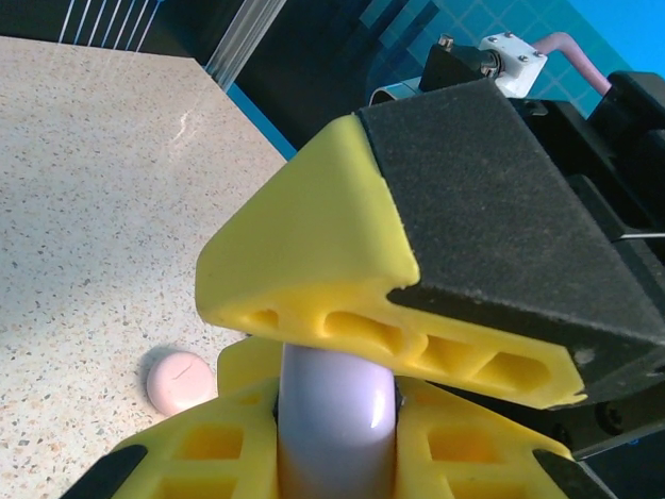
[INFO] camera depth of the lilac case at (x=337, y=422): 6.1 cm
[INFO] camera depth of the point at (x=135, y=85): 51.9 cm
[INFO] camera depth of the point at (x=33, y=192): 33.7 cm
